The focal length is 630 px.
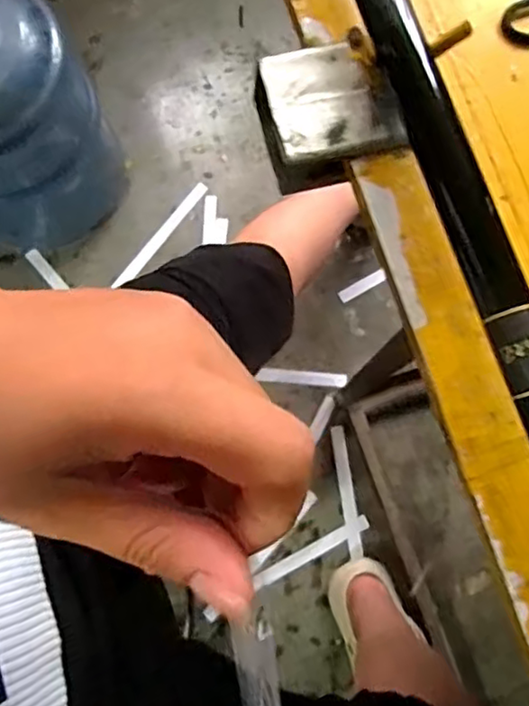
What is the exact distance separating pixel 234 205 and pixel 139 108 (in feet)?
0.827

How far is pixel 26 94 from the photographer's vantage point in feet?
2.280

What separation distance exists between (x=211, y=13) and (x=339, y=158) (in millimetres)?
944

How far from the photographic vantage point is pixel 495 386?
26.3 cm

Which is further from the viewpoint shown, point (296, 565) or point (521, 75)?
point (296, 565)

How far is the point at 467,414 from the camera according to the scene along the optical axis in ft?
0.858

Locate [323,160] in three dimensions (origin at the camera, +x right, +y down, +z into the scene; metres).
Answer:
(0.027, -0.088, 0.277)

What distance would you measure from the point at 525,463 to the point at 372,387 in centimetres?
66.8

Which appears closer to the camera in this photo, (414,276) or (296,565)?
(414,276)

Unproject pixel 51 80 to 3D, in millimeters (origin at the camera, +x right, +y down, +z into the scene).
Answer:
(-247, -320, 715)

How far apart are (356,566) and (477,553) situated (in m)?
0.176

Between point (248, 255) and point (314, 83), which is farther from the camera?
point (248, 255)

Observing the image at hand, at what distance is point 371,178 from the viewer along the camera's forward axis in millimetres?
276

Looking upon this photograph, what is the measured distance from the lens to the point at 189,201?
3.388 ft

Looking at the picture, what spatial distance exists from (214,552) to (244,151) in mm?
957

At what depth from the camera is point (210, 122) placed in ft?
3.454

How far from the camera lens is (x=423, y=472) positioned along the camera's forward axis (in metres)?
0.972

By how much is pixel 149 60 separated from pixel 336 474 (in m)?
0.766

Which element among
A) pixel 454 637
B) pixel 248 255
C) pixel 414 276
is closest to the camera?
pixel 414 276

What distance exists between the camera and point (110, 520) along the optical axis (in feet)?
0.546

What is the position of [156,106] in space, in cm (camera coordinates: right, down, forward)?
(-18.7, -43.2, 106.4)

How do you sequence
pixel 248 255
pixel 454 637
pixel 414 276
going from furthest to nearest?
pixel 454 637 > pixel 248 255 > pixel 414 276

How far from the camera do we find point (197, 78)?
106.6 centimetres
